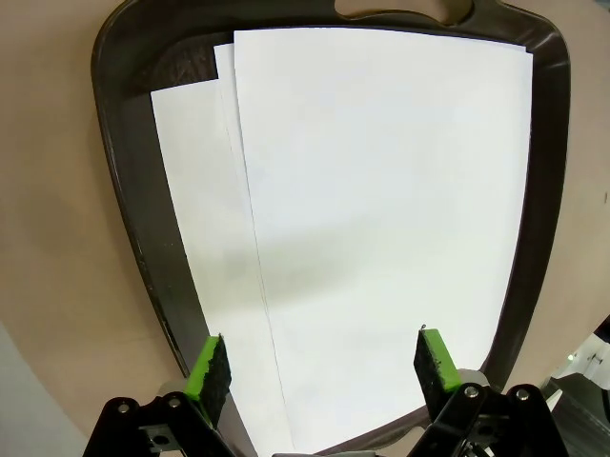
What distance is point (279, 401) from the camera at? Report lengths in m. Roughly is fine. Return JSON. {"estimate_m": 0.22}
Determine whether point (397, 298) is positioned farther from the camera than point (500, 273). Return JSON. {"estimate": false}
Determine whether point (447, 225) is positioned farther from the camera than point (74, 268). Return JSON. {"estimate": true}
which is nearer, point (128, 259) or point (81, 172)
Return JSON. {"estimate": "point (81, 172)"}
